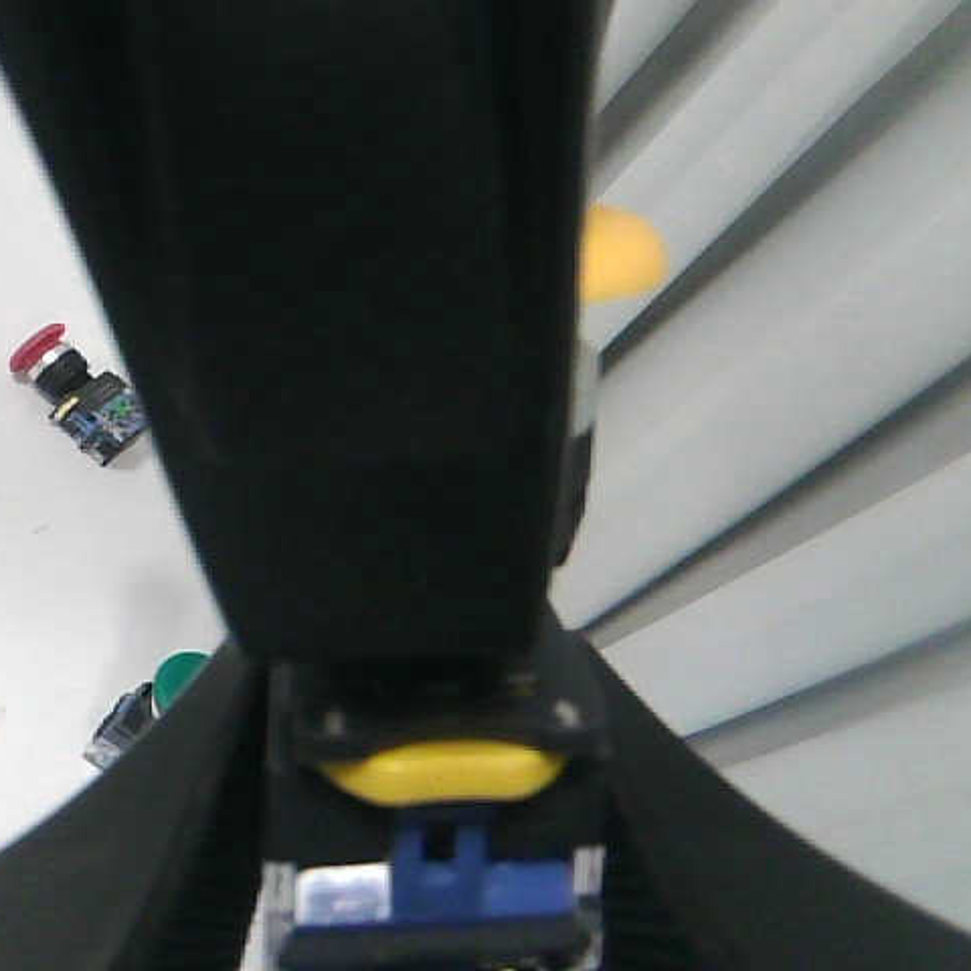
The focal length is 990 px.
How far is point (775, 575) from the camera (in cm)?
48.0
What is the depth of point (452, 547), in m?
0.08
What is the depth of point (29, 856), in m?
0.07
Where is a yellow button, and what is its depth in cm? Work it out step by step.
Location: (437, 771)
Opposite edges: (329, 779), (563, 765)
Size in the image = sqrt((563 - 329)^2 + (779 - 765)^2) = 234 px
Physical size: about 2.0 cm
Distance from the camera = focal length * physical size / size in the image = 990 * 2.0 / 234 = 8.5 cm
